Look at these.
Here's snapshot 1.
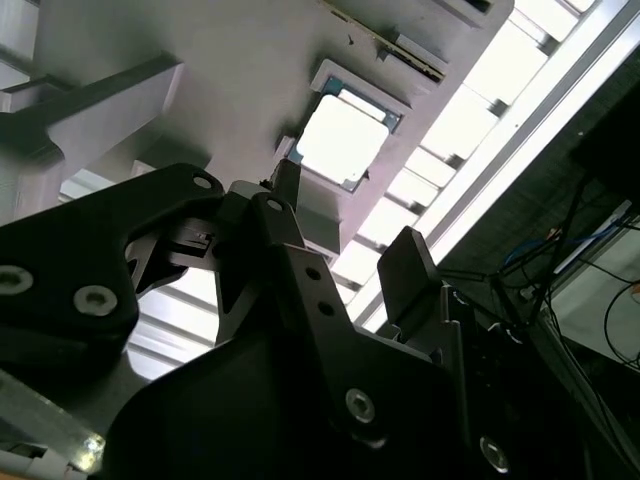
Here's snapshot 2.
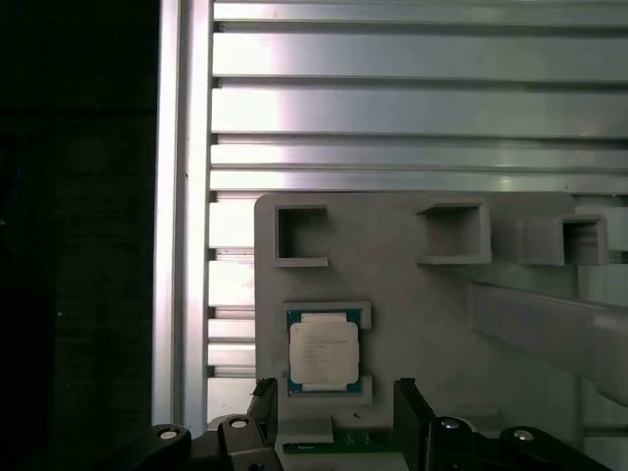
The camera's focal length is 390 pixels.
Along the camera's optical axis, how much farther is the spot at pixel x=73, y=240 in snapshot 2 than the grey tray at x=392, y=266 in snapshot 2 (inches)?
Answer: Relative to the grey tray at x=392, y=266 in snapshot 2, the spot at pixel x=73, y=240 in snapshot 2 is further back by 32.9 in.
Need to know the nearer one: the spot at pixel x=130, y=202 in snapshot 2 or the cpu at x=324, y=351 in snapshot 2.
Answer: Looking at the spot at pixel x=130, y=202 in snapshot 2 and the cpu at x=324, y=351 in snapshot 2, the camera sits closer to the cpu at x=324, y=351 in snapshot 2.
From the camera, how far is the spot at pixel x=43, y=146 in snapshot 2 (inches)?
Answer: The spot at pixel x=43, y=146 in snapshot 2 has a depth from the camera of 43.4 in.
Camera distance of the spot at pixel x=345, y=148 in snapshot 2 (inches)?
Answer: The distance from the camera to the spot at pixel x=345, y=148 in snapshot 2 is 10.6 in.
